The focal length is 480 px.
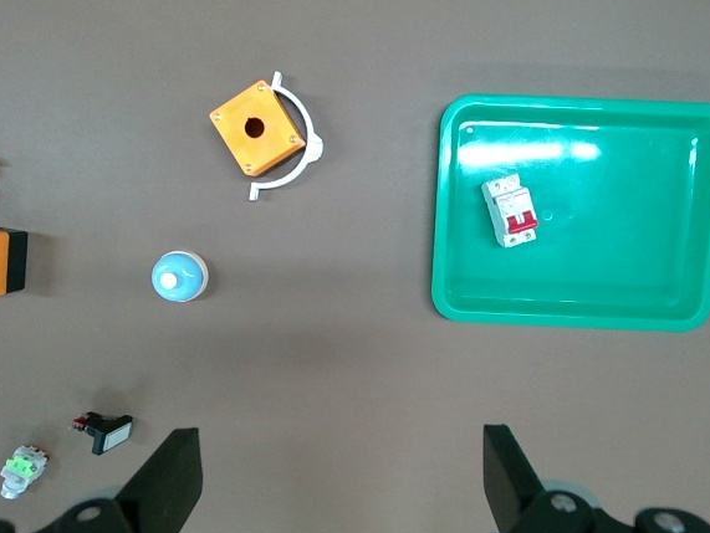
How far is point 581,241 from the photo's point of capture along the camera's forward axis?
0.572m

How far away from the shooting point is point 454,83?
558mm

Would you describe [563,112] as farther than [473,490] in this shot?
No

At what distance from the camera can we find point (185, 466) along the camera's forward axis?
5.57 inches

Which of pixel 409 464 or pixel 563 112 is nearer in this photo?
pixel 563 112

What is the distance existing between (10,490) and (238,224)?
47.1 centimetres

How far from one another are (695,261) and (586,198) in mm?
149

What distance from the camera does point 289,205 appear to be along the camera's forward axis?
1.944 feet

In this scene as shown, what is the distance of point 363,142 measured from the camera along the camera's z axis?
57.5cm

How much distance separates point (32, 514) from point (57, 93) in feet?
1.855

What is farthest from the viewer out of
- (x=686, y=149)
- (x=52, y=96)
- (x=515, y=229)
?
(x=52, y=96)

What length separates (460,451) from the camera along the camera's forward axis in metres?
0.621

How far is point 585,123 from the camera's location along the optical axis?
54.9cm

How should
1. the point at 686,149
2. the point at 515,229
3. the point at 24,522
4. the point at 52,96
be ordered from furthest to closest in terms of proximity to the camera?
the point at 24,522, the point at 52,96, the point at 686,149, the point at 515,229

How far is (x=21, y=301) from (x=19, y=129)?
0.713 ft

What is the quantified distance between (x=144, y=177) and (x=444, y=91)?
0.379 metres

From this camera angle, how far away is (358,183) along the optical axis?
1.911 ft

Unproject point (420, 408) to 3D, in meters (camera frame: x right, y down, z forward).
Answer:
(0.085, 0.182, 0.617)

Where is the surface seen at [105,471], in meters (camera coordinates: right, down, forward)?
(-0.337, 0.277, 0.661)

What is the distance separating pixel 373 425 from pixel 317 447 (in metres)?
0.080

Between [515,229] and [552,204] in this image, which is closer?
[515,229]

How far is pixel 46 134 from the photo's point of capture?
60.2 centimetres

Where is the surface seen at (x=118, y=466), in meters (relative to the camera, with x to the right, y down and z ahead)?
(-0.318, 0.270, 0.659)
